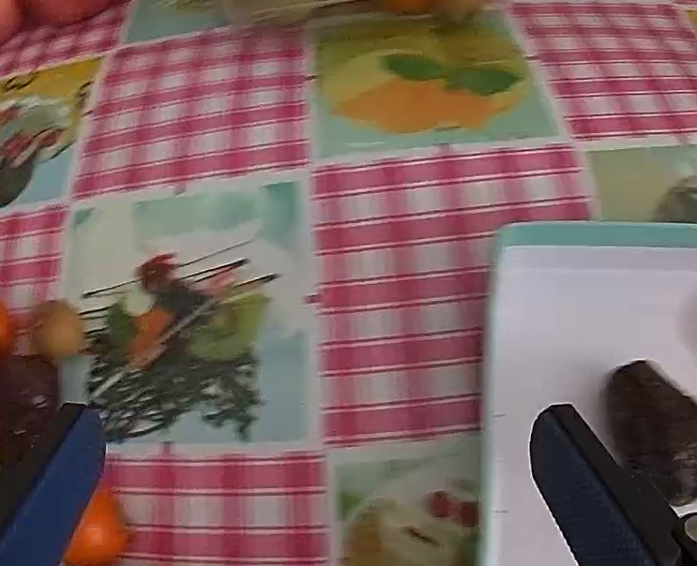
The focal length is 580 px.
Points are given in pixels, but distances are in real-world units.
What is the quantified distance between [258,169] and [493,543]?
188 millimetres

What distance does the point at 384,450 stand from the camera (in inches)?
8.11

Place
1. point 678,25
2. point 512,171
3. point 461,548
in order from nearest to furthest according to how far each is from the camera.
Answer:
1. point 461,548
2. point 512,171
3. point 678,25

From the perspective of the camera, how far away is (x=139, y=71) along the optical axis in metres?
0.308

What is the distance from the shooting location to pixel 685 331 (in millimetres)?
211

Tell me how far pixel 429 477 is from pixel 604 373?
0.079m

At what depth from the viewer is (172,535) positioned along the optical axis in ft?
0.646

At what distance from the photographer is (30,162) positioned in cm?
28.2

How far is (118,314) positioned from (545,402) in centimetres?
18.2

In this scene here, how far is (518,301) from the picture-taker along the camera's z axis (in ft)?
0.736

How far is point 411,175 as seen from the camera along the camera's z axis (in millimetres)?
252

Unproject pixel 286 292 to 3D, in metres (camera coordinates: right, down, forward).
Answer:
(-0.026, 0.004, 0.238)

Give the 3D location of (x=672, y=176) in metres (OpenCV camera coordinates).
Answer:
(0.155, -0.048, 0.240)

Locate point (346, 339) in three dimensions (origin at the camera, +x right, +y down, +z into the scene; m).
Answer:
(-0.001, 0.022, 0.227)

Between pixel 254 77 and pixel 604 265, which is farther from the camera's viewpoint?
pixel 254 77

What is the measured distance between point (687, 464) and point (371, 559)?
4.46 inches

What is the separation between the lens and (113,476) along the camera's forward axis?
20.8 cm

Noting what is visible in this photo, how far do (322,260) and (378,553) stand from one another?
121mm

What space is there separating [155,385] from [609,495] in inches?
7.39

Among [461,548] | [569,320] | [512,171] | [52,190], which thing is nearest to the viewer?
[461,548]

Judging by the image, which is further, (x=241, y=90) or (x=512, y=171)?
(x=241, y=90)

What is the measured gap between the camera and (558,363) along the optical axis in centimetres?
21.1

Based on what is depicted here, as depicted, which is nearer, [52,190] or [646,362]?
[646,362]
